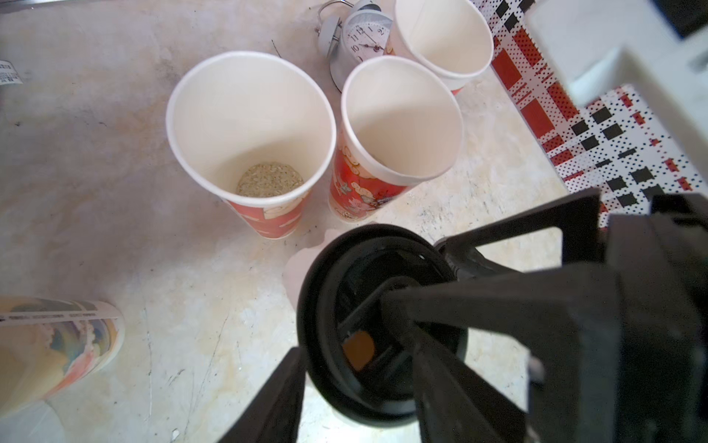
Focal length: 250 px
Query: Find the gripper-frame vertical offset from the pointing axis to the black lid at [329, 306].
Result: up: 1 cm
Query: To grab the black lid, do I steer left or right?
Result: left
